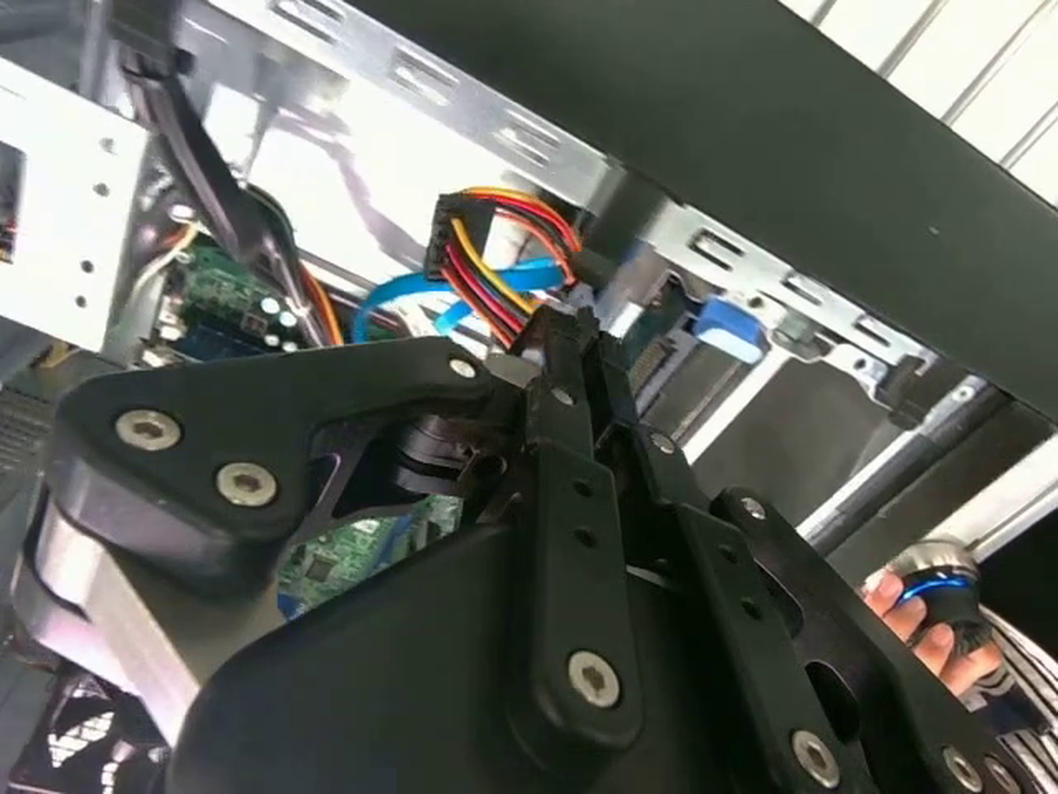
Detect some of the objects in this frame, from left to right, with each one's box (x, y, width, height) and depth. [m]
- green circuit board: [183, 246, 103, 91]; 0.312 m
- green circuit board: [279, 496, 182, 118]; 0.426 m
- blue plastic latch: [694, 298, 70, 68]; 0.160 m

